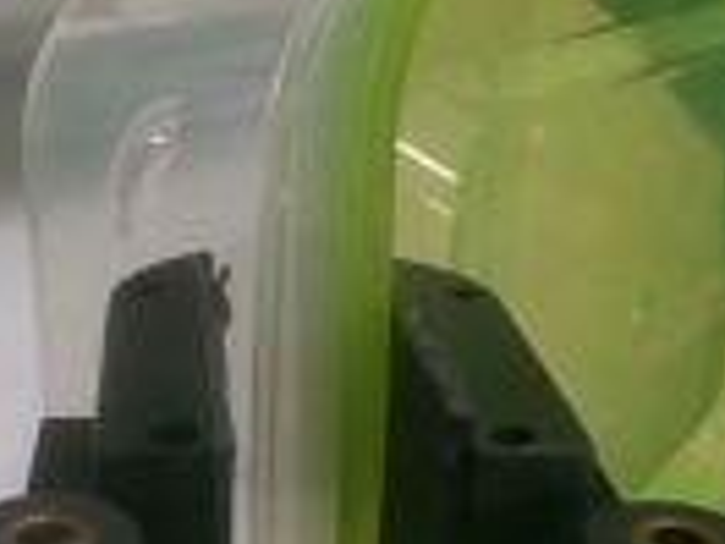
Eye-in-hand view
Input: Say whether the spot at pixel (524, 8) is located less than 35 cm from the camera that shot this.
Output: Yes.
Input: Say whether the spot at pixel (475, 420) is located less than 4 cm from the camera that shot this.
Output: No.
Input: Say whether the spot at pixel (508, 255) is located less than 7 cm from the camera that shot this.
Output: No.
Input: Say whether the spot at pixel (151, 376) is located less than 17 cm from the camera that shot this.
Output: Yes.
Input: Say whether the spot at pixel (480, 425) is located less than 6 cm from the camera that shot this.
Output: No.
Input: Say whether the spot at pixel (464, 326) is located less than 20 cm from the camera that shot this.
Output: Yes.
